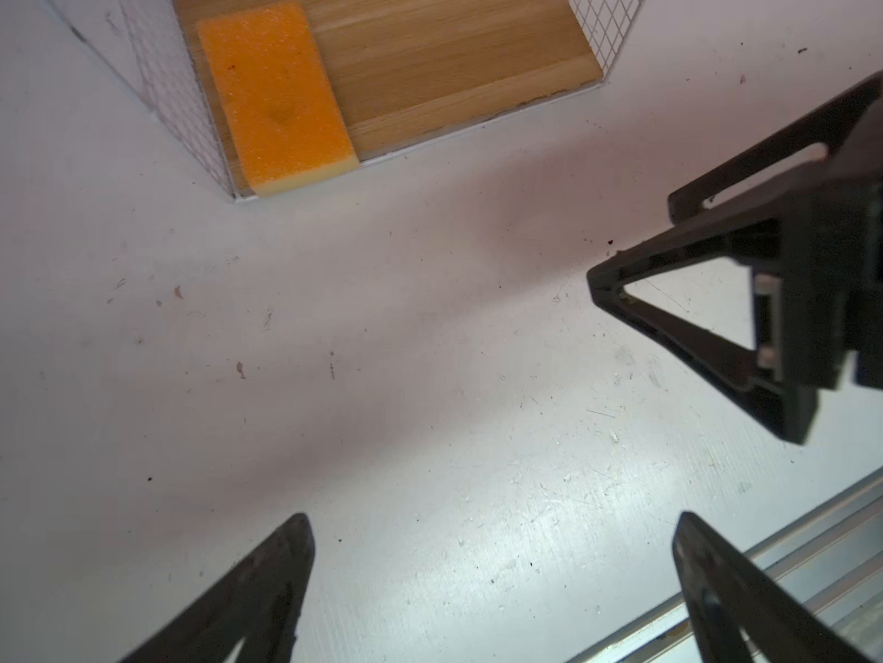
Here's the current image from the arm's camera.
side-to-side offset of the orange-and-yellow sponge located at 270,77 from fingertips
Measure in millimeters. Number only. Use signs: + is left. 143
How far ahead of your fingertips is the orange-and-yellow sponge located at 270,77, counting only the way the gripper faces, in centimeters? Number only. 22.6
